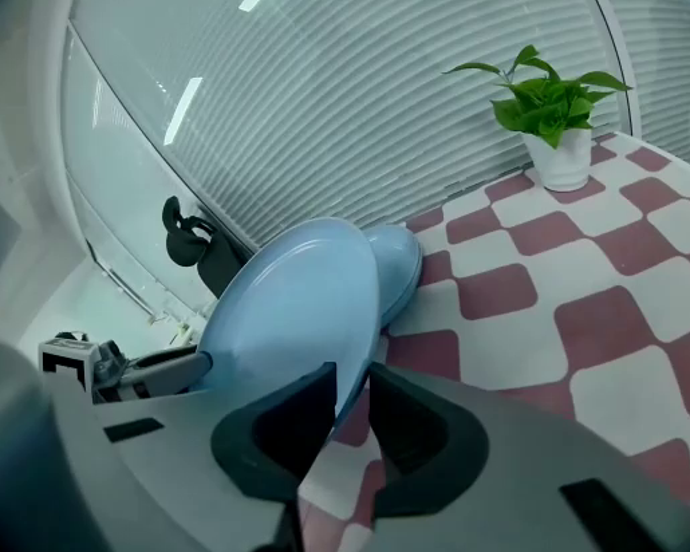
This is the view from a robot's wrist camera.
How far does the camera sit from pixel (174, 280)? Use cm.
107.5
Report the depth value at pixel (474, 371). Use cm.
16.0
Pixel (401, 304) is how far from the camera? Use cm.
25.3
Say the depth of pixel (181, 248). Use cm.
56.1
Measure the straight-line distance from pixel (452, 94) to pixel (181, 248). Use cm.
83.1
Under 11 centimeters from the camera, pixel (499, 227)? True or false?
False.
